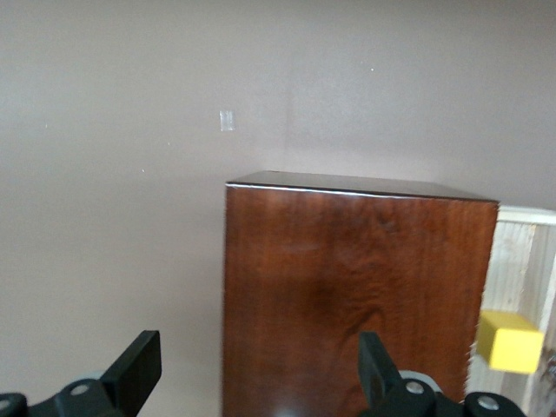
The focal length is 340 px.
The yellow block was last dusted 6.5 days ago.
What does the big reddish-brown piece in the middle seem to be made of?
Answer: Polished or varnished wood
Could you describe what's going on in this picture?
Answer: Two black gripper fingers reach in from the bottom edge, in front of a glossy reddish-brown piece that looks like furniture. Behind it is a plain greyish wall, and a bright yellow block sits off to the right near a pale, whitish structure.
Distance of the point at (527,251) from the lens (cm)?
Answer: About 39.3 cm.
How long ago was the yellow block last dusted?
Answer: It was last dusted 6.5 days ago.
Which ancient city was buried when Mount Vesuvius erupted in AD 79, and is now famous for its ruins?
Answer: Pompeii
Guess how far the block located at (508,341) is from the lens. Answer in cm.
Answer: About 36.6 cm.
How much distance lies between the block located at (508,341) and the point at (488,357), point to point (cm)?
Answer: About 2.9 cm.
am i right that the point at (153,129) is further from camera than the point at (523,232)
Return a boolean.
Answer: True
